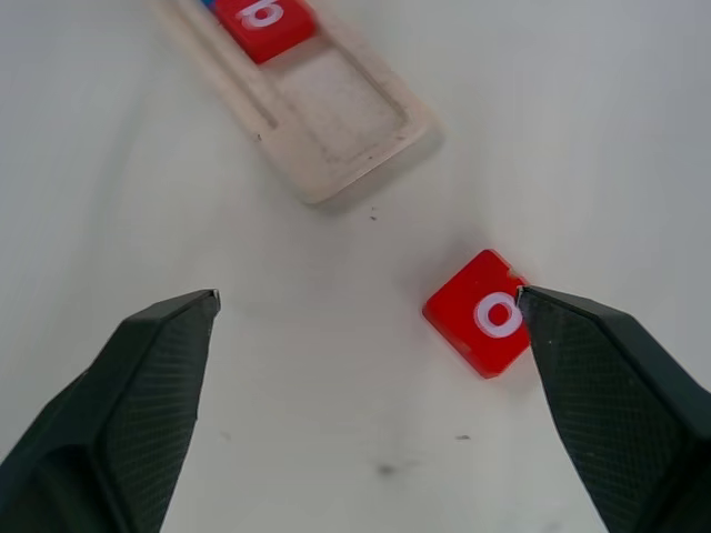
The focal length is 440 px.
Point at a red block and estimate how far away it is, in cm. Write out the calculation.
Position in the image: (268, 27)
Edges: (228, 31), (314, 31)
Span in pixels = 314 − 228 = 86 px
Actual span ≈ 4.1 cm
Distance = focal length × actual span ÷ span in pixels = 440 × 4.1 ÷ 86 = 21.0 cm
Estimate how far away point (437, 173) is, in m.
0.188
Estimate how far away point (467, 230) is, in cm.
17.9
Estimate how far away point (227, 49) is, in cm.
21.1
